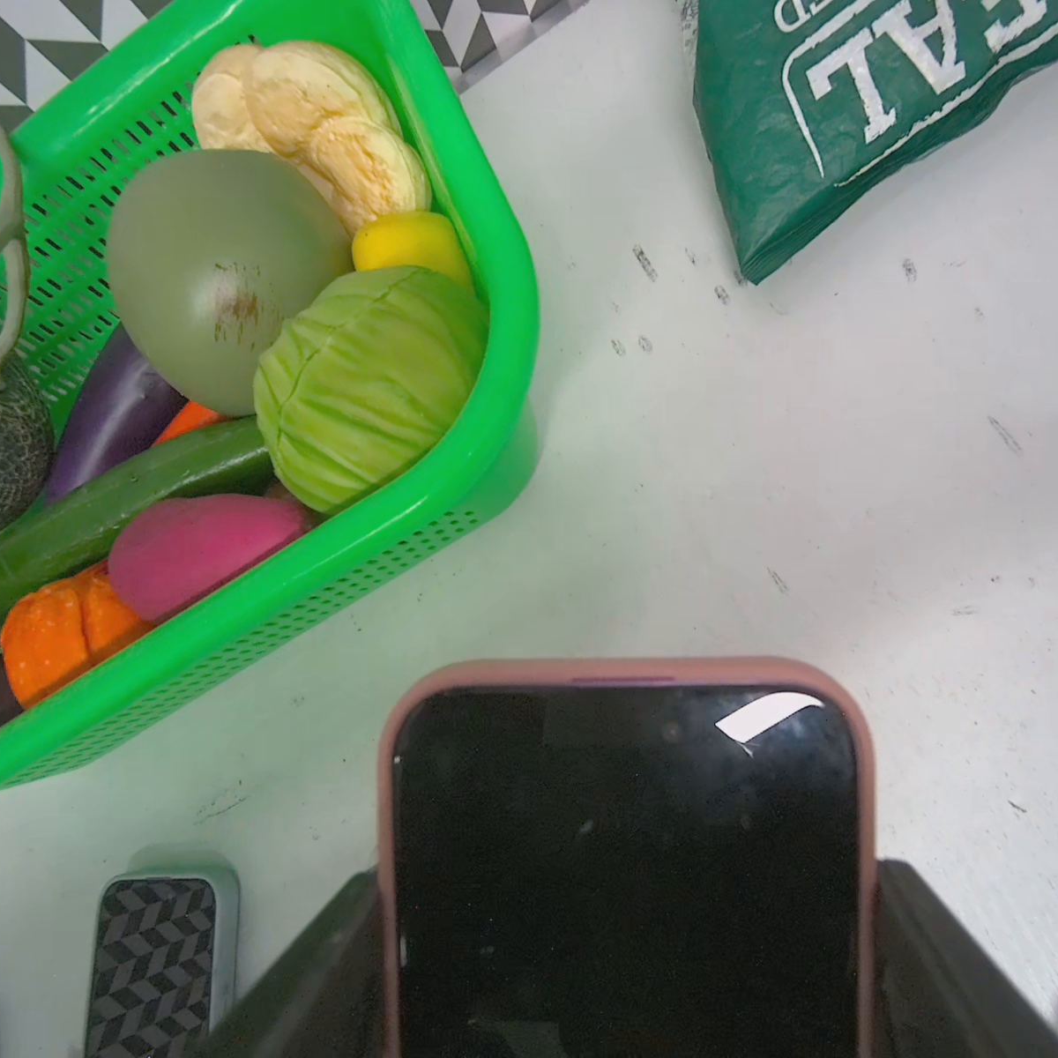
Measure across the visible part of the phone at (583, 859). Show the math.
Actual size ≈ 6.8 cm
Edges: (380, 861), (873, 857)
Size in pixels = √((873 − 380)² + (861 − 857)²) = 493 px
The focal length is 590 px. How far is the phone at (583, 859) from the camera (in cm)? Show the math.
Distance from the camera = focal length × actual size / size in pixels = 590 × 6.8 / 493 = 8.1 cm
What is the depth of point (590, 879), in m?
0.083
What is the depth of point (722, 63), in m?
0.241
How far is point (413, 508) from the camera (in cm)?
17.1
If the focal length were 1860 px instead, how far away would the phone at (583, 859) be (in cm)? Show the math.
Distance from the camera = focal length × actual size / size in pixels = 1860 × 6.8 / 493 = 25.7 cm
